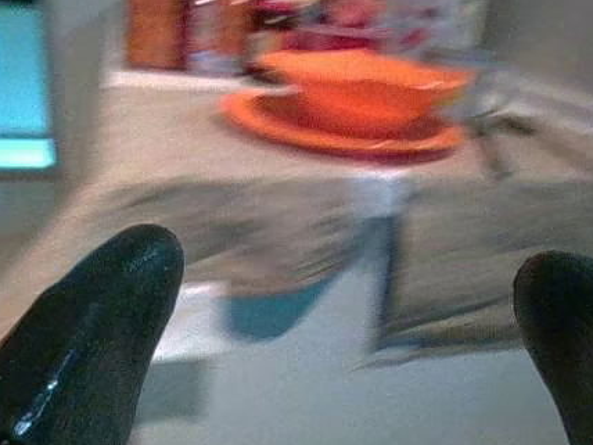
> Of the spot at pixel 245,100 and the spot at pixel 87,277, is the latter farther from the camera? Return a boolean.
False
> What's the depth to the spot at pixel 294,313 (cm)? Digits only.
48.6
> Is the spot at pixel 482,190 nearer to the camera than the spot at pixel 100,215, or the other way round?
spot at pixel 100,215
> Distance from the spot at pixel 100,215 to the spot at pixel 87,277 (cm)? Digits only.
30.7
> Seen from the camera, which is farther off, the spot at pixel 148,160 or the spot at pixel 586,365?
spot at pixel 148,160
> Compute the norm of the vector from the spot at pixel 586,365 to the spot at pixel 148,160. (in cm) Digits only.
36.4
